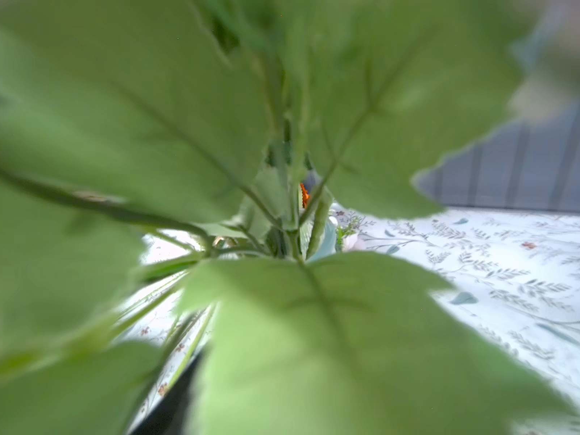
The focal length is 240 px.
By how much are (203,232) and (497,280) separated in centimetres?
38.2

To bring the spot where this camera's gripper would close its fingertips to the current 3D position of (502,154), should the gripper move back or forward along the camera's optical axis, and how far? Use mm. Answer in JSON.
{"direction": "forward", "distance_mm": 298}

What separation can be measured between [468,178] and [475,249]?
142 millimetres

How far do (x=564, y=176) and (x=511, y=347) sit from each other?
0.966 feet

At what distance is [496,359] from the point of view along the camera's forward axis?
71 mm

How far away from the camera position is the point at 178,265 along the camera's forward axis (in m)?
0.080

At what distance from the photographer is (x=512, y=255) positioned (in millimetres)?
338

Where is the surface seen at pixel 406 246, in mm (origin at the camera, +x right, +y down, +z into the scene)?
(193, 44, 401)

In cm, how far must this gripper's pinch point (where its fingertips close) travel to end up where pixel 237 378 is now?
5.3

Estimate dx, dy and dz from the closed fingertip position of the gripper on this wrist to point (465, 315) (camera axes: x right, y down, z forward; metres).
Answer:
(0.203, 0.058, 0.186)

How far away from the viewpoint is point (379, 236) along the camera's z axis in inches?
17.27

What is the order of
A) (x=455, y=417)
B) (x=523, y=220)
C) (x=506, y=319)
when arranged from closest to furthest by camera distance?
(x=455, y=417)
(x=506, y=319)
(x=523, y=220)

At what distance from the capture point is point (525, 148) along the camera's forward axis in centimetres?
37.5

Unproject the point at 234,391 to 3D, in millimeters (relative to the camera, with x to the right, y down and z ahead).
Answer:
(-11, 31, 47)

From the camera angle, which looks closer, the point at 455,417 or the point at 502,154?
the point at 455,417

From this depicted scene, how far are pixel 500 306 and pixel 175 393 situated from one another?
1.162ft

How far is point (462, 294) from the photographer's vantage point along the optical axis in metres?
0.305

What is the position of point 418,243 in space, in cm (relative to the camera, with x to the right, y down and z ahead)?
(21.2, 4.0, 40.0)

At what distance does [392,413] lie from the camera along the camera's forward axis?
4.5 cm

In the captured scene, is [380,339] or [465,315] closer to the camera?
[380,339]

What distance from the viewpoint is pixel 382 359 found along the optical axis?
3.13 inches

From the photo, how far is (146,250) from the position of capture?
0.065 meters

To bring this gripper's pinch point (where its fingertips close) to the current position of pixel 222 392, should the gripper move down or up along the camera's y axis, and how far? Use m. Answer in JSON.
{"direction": "up", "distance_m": 0.018}

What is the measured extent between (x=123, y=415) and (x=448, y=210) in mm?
527

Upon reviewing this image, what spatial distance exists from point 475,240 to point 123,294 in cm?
45.8

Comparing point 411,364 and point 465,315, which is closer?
point 411,364

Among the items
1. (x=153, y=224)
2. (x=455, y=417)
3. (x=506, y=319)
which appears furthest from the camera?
(x=506, y=319)
